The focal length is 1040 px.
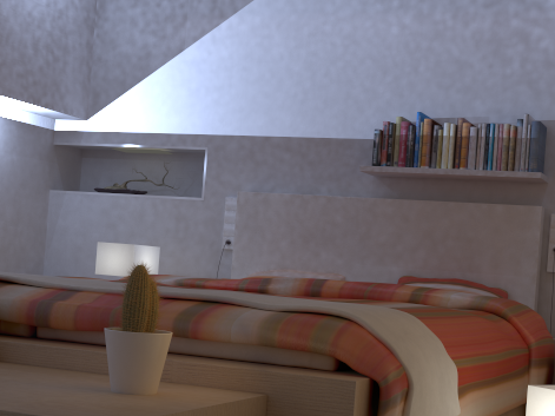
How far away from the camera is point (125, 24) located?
6189mm

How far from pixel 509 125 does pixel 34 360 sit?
307 cm

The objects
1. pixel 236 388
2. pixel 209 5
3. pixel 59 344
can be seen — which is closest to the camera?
pixel 236 388

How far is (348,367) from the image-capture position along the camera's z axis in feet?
8.29

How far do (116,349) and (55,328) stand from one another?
0.56m

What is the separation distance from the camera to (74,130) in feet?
20.6

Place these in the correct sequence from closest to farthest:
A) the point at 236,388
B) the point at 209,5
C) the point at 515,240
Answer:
the point at 236,388
the point at 515,240
the point at 209,5

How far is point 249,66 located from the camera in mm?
5841

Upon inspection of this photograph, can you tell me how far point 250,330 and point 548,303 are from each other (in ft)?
9.68

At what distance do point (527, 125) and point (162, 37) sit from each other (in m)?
2.23

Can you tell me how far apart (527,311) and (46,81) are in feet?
10.0

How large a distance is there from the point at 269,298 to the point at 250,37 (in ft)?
10.6

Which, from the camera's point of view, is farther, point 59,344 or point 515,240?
point 515,240

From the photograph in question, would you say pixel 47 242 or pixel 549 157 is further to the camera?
pixel 47 242

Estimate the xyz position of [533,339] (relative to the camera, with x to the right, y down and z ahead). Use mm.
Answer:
(998, 515, 4010)

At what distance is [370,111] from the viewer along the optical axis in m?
5.53

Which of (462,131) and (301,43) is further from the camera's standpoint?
(301,43)

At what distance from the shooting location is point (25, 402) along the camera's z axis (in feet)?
6.47

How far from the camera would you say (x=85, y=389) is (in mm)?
2220

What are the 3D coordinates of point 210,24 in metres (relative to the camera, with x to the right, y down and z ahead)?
(-0.37, -1.03, 5.96)

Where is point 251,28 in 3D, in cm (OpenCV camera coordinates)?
(-14, -99, 586)

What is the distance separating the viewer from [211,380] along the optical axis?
94.8 inches

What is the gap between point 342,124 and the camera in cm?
559
